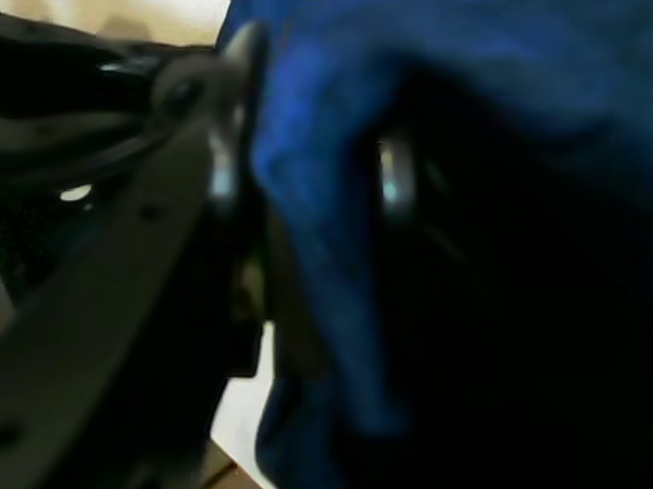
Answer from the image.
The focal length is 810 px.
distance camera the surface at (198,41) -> I'd estimate 25.4 cm.
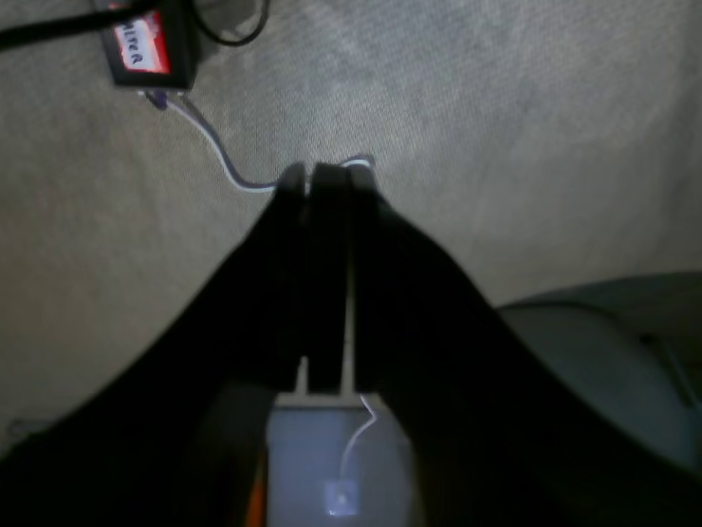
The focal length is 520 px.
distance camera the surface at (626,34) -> I'd estimate 49.4 cm.
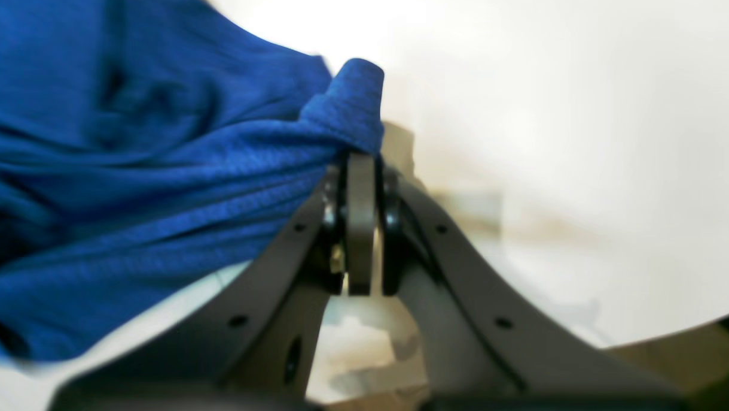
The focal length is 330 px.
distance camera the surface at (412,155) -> I'd estimate 18.2 cm.
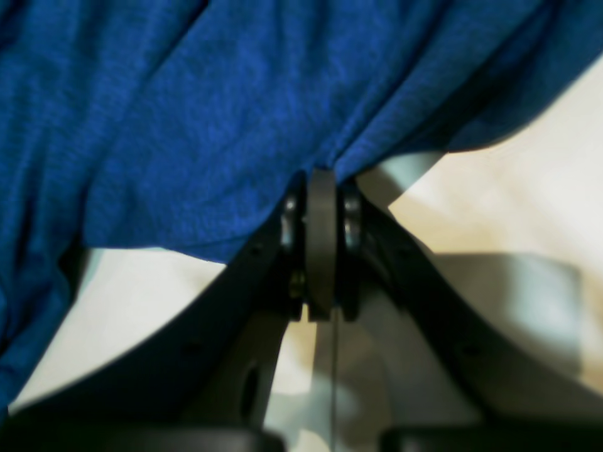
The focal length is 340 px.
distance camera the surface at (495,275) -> I'd estimate 10.1 cm.
